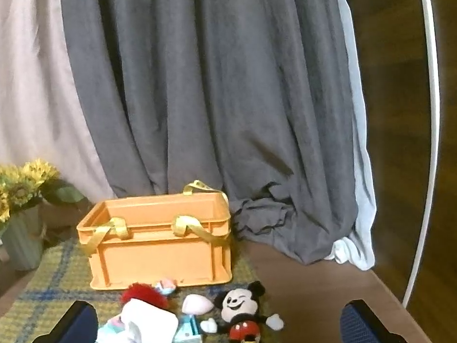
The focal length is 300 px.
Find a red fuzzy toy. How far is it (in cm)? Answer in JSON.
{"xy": [143, 296], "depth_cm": 44.1}
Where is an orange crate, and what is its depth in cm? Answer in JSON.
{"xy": [160, 252], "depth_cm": 55.5}
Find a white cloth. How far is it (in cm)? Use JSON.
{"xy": [153, 328], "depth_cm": 39.7}
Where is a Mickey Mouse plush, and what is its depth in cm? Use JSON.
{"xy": [243, 320], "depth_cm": 42.6}
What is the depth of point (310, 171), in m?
0.59
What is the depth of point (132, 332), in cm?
38.0
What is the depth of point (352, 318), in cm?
9.5
